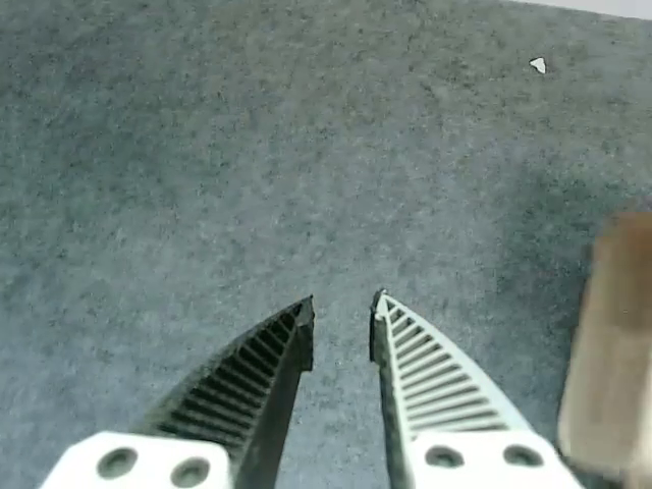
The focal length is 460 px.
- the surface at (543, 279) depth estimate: 11 in
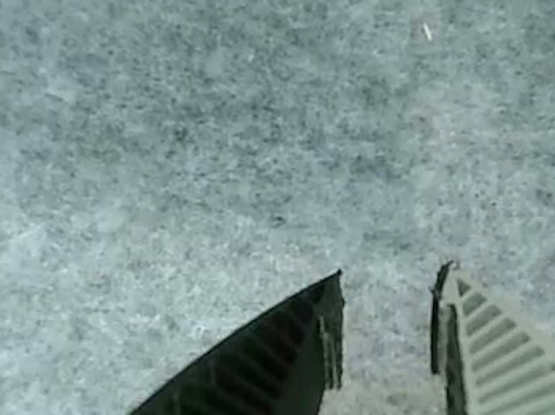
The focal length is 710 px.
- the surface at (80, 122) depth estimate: 5 in
